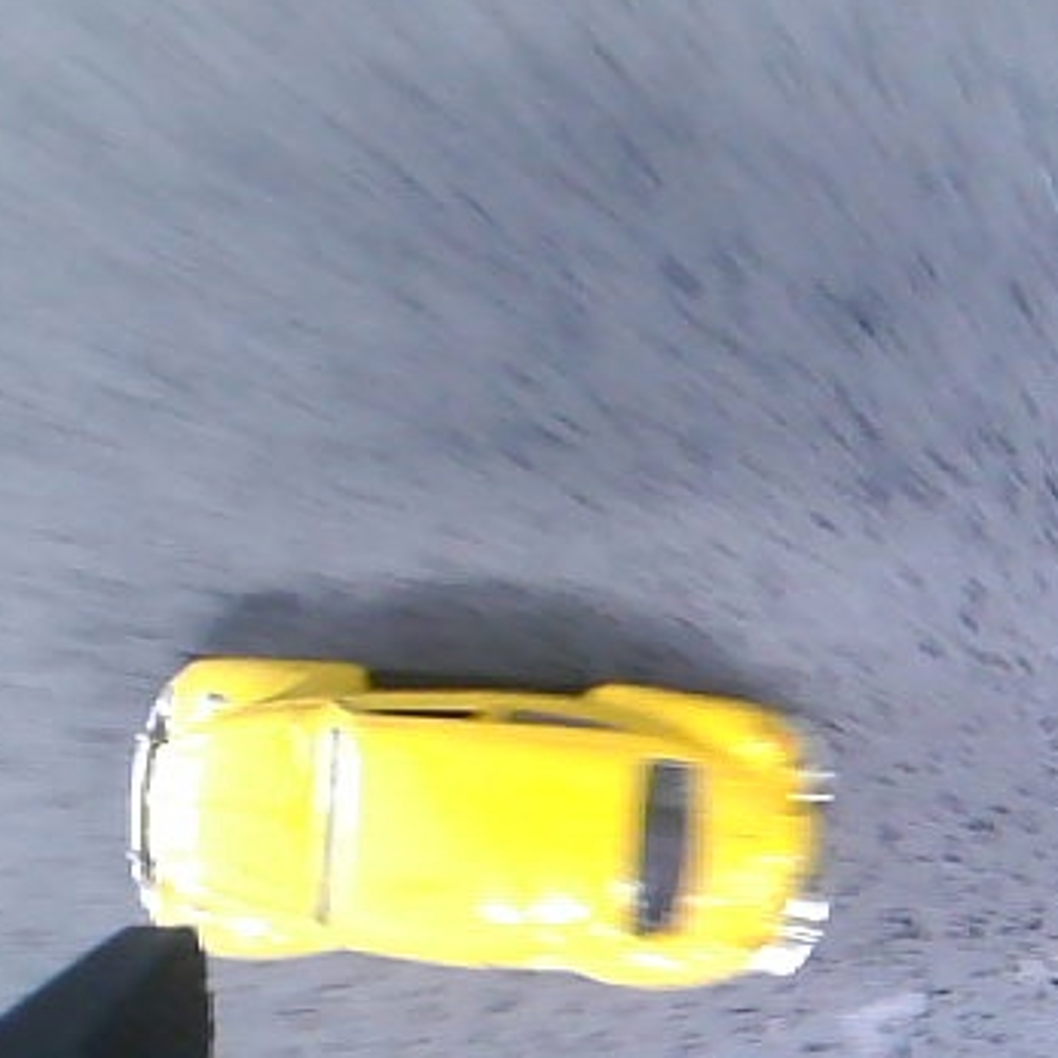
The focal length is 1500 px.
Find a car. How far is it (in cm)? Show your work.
Pixel: (619, 836)
Endpoints: (471, 965), (490, 688)
Size in pixels = √((490 − 471)² + (965 − 688)²) = 278 px
Physical size ≈ 4.2 cm
Depth = focal length × physical size ÷ size in pixels = 1500 × 4.2 ÷ 278 = 22.7 cm
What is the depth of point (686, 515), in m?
0.26
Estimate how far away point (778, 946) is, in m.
0.23
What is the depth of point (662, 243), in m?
0.26
